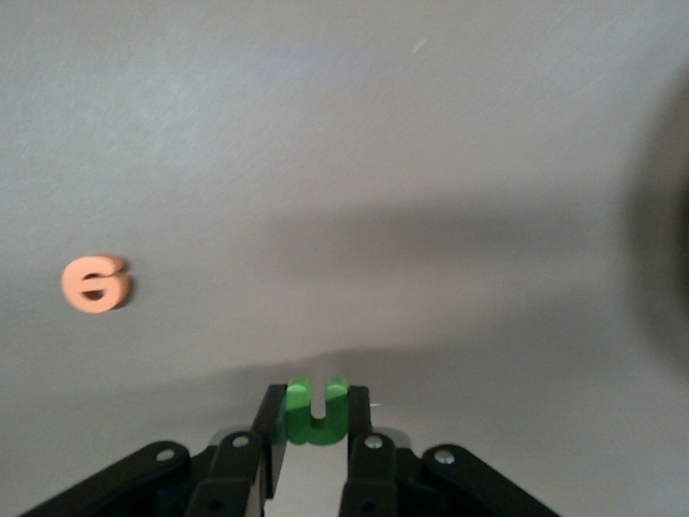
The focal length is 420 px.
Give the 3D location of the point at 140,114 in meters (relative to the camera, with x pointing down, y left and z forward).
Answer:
(-0.061, 0.087, 0.173)

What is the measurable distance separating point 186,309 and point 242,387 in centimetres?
4.5

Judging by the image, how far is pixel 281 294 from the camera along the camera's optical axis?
0.623 feet

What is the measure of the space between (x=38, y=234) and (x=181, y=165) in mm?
72

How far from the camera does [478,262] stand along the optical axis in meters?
0.189

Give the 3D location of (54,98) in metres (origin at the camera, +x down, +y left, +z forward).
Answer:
(-0.067, 0.121, 0.171)

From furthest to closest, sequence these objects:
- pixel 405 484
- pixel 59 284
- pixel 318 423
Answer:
1. pixel 59 284
2. pixel 318 423
3. pixel 405 484

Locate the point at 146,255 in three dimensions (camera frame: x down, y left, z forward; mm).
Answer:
(-2, 89, 185)

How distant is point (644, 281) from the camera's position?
0.192m

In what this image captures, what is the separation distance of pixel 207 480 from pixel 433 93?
160mm

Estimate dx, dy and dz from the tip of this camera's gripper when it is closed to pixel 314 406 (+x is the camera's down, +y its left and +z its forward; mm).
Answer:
(11, 5, 37)

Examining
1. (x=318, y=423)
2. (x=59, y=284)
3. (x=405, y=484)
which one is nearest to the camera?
(x=405, y=484)

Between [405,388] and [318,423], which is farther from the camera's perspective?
[405,388]

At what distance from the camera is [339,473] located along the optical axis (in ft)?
0.686

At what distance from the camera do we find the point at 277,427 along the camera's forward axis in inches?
5.39

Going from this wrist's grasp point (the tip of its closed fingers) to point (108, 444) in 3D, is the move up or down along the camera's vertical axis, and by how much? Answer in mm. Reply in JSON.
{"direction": "down", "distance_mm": 31}

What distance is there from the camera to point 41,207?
7.07 inches

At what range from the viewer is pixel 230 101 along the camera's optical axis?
0.567ft

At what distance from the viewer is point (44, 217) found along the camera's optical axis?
181mm

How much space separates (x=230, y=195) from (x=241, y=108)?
3.7 centimetres

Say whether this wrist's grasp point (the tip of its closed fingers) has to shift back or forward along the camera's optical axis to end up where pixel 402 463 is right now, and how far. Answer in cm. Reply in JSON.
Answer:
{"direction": "back", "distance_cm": 4.9}

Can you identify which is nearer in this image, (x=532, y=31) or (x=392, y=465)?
(x=392, y=465)

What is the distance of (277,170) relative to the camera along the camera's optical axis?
0.587 feet

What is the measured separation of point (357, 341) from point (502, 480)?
0.334 ft

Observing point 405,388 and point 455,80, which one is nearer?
point 455,80

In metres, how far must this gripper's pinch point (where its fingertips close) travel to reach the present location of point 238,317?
0.059

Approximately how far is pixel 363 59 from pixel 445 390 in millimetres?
154
